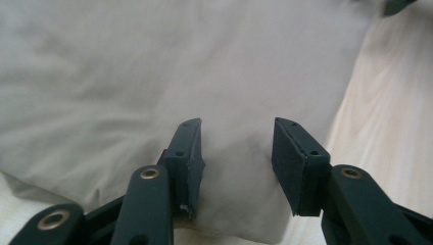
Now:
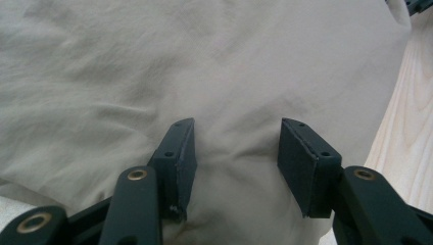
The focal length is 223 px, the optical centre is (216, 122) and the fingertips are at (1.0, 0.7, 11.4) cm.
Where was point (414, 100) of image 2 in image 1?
[362, 93]
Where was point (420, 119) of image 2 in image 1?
[367, 110]
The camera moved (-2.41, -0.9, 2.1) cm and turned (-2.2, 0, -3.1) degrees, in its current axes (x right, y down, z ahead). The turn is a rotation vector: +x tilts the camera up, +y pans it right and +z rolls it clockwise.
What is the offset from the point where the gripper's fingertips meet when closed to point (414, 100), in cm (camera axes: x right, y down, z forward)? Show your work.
Match in image 1: (362, 93)
Lens distortion: small
Corrected for the turn = (362, 93) rotated by (2.2, 0, 3.1) degrees = (364, 92)
Parallax in x = 364 − 414 = -50 px
Pixels from centre = 364 − 216 = 148 px
Depth = (focal length × move right − pixels from centre × move ahead) ÷ parallax = (223 × (-2.41) − 148 × 2.1) ÷ (-50) = (-537.43 − 310.8) ÷ (-50) = -848.23 ÷ (-50) = 17.0 cm
Right of the camera ≈ 15.3 cm
Down from the camera ≈ -1.7 cm
From the fingertips = (right, down, depth) − fingertips = (15.3, -1.7, 17.0) − (1.0, 0.7, 11.4) = (14.3, -2.4, 5.6) cm
Between the fingers? no
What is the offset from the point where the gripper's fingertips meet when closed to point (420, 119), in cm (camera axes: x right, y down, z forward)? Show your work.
Match in image 1: (367, 110)
Lens distortion: small
Corrected for the turn = (367, 110) rotated by (2.2, 0, 3.1) degrees = (368, 110)
Parallax in x = 368 − 420 = -52 px
Pixels from centre = 368 − 216 = 152 px
Depth = (focal length × move right − pixels from centre × move ahead) ÷ parallax = (223 × (-2.41) − 152 × 2.1) ÷ (-52) = (-537.43 − 319.2) ÷ (-52) = -856.63 ÷ (-52) = 16.5 cm
Right of the camera ≈ 15.3 cm
Down from the camera ≈ -0.2 cm
From the fingertips = (right, down, depth) − fingertips = (15.3, -0.2, 16.5) − (1.0, 0.7, 11.4) = (14.3, -0.9, 5.1) cm
Between the fingers? no
